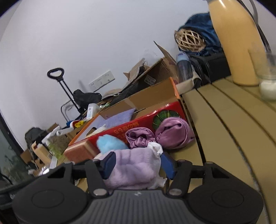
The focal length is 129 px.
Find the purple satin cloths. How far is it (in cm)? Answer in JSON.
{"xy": [173, 134], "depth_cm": 18.5}
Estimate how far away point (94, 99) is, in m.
0.887
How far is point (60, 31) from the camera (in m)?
0.808
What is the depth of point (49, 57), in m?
0.955
